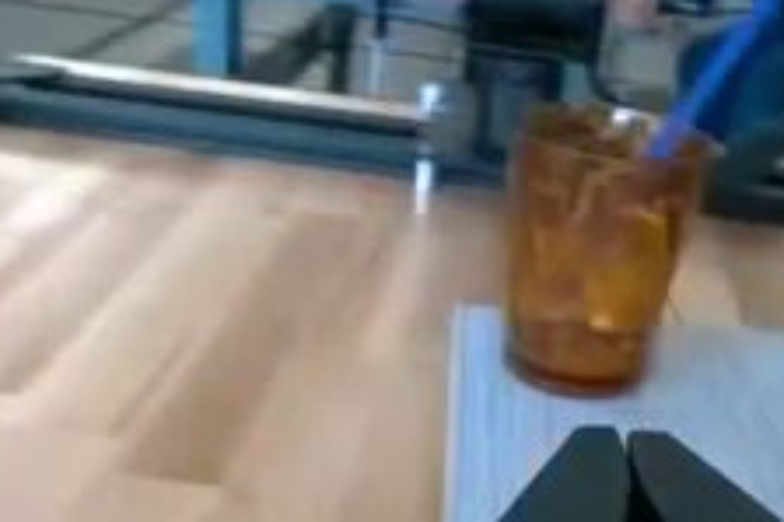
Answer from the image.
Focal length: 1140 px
1. Starting from the middle of the photo, should the arm slide left or right to touch the cup?
Right
2. With col = 1 - int(2 * x / width), which index would the cup get, column 1 or column 0?
Column 0
